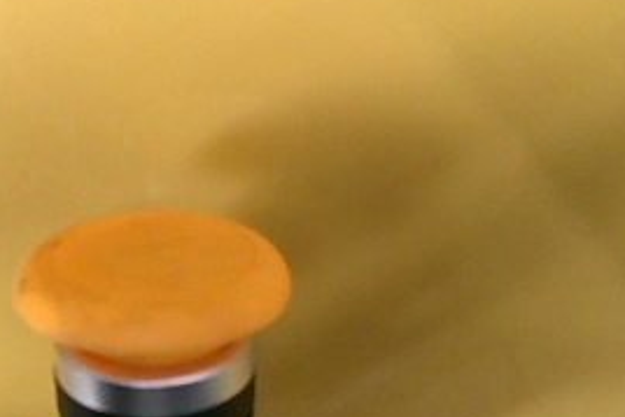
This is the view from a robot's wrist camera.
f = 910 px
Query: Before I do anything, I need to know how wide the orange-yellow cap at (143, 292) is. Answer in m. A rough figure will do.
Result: 0.04 metres
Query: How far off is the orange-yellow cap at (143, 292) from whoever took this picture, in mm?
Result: 123 millimetres
